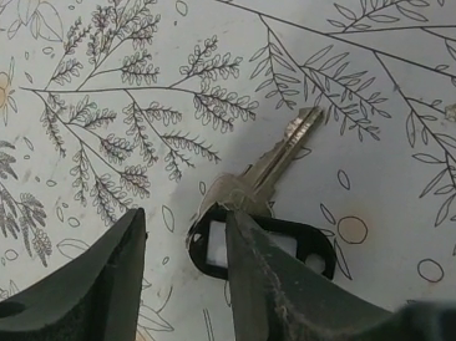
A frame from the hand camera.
### The small key within 0.93 cm of the fingers' ends?
Nope.

